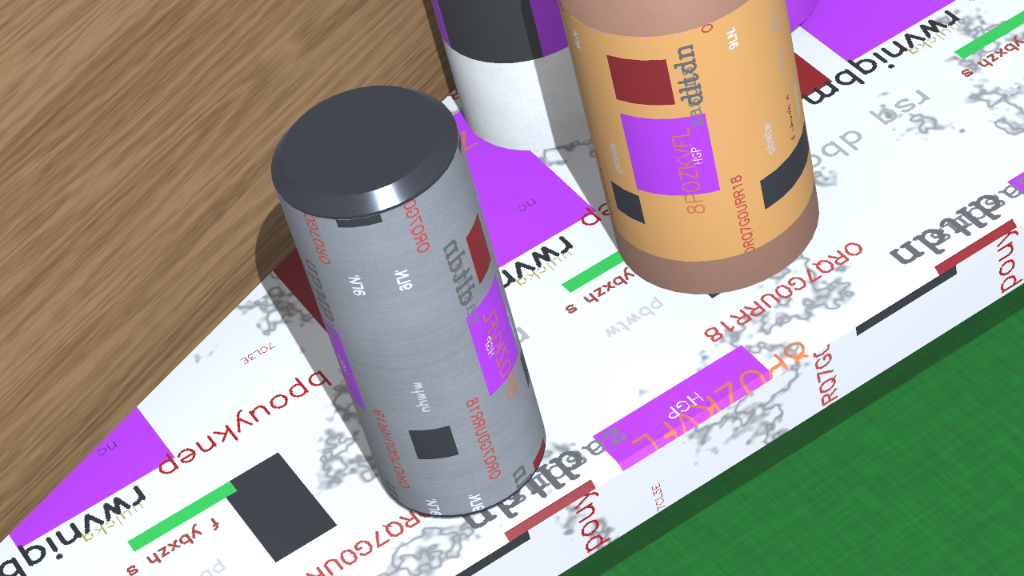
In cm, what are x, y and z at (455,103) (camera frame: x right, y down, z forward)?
(-2.0, -6.6, 91.1)

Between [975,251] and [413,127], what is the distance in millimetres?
211

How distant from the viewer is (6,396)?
0.784 metres

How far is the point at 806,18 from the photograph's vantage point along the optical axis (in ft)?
2.938

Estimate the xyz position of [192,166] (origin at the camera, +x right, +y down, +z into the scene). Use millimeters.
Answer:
(-103, -39, 818)

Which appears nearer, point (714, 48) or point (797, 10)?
point (714, 48)

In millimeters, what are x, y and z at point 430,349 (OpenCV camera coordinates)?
(-23, 17, 716)

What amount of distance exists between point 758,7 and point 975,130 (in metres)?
0.129

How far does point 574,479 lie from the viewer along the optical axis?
2.533 feet

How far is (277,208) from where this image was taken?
0.859 m

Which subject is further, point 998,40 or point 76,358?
point 998,40

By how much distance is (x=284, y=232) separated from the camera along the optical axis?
2.841 ft

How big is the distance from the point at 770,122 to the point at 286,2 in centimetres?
16.7

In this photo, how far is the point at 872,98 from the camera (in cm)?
86.8

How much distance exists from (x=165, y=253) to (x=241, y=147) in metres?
0.044

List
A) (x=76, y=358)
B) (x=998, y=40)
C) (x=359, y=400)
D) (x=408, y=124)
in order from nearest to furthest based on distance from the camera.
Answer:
(x=408, y=124) → (x=359, y=400) → (x=76, y=358) → (x=998, y=40)

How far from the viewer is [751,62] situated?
75.9 centimetres

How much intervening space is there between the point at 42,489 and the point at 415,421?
0.145m

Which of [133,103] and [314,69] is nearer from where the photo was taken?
[133,103]

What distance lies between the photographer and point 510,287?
32.98 inches

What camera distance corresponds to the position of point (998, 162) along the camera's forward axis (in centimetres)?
83.2

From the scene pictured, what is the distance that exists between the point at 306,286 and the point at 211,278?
3.4 cm

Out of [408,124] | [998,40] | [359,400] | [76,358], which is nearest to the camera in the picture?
[408,124]
